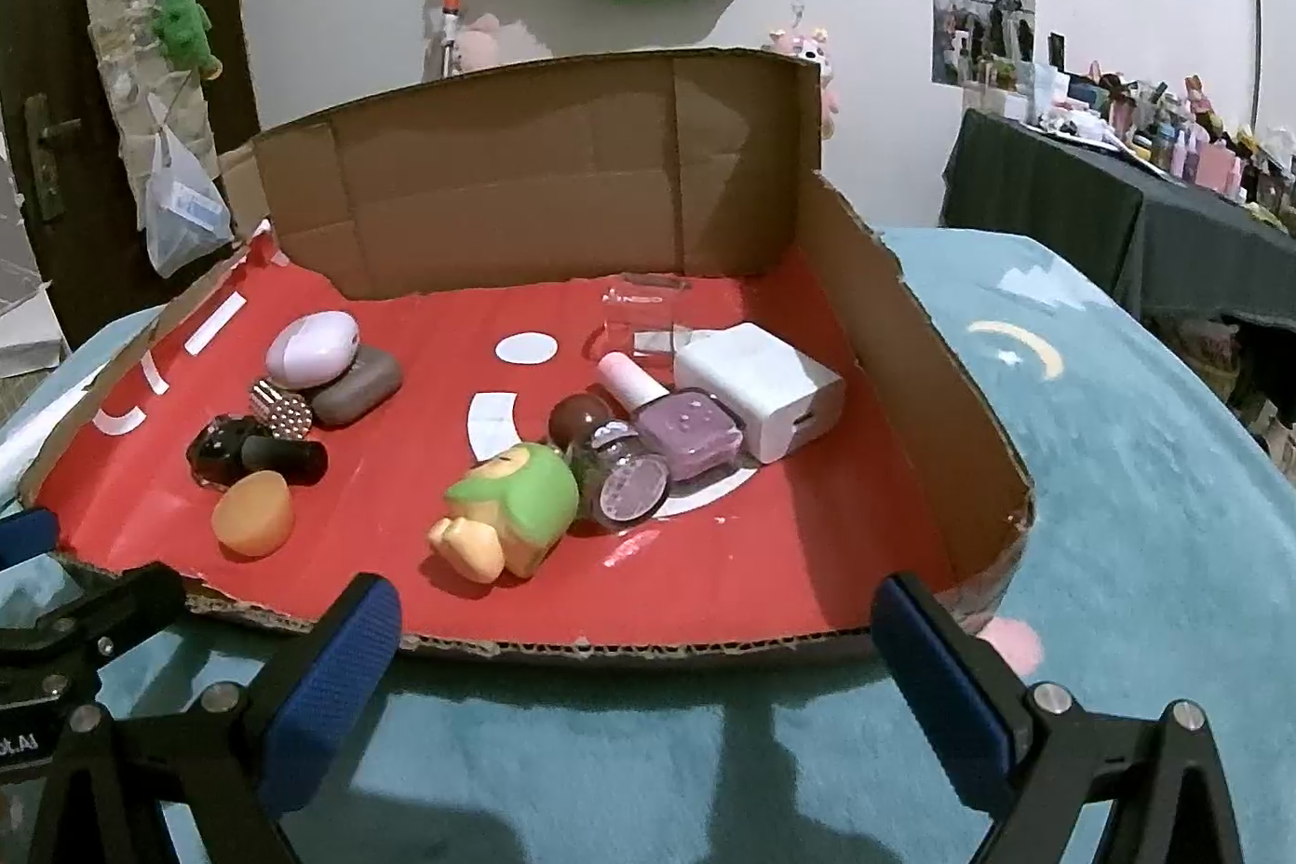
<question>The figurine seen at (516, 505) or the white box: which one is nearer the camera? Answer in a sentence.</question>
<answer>Weighing the figurine seen at (516, 505) against the white box for camera distance, the nearer is the figurine.</answer>
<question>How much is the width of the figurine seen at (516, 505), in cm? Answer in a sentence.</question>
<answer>Edge to edge, the figurine seen at (516, 505) spans 3.4 centimetres.</answer>
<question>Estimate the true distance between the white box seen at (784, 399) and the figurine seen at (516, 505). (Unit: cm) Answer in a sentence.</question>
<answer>Measured point to point, the white box seen at (784, 399) and the figurine seen at (516, 505) are 10.2 centimetres apart.</answer>
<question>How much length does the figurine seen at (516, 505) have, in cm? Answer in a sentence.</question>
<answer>In the real world, the longest dimension of the figurine seen at (516, 505) is about 4.7 centimetres.</answer>
